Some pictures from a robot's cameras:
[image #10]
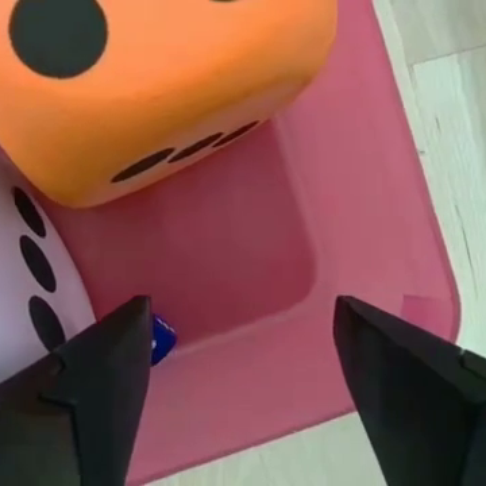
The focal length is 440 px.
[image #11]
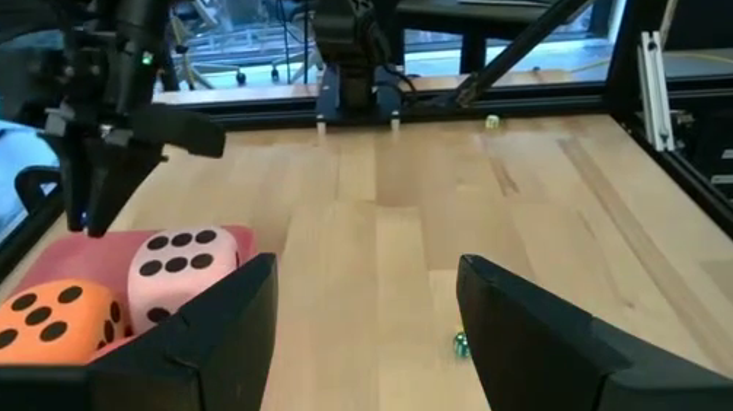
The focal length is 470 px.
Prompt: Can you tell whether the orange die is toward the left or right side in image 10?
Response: left

